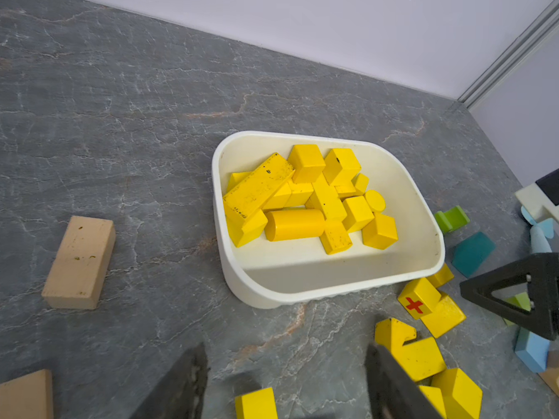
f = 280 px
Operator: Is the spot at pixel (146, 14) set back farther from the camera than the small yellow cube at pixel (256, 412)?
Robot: Yes.
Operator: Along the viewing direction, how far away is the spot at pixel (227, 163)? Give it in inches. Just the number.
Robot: 11.2
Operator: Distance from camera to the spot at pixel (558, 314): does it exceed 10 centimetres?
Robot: Yes.
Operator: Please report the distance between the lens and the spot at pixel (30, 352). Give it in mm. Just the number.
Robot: 194
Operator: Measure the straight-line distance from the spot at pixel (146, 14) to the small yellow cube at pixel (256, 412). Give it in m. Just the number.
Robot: 0.520
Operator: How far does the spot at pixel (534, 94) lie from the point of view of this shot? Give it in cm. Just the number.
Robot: 63.7
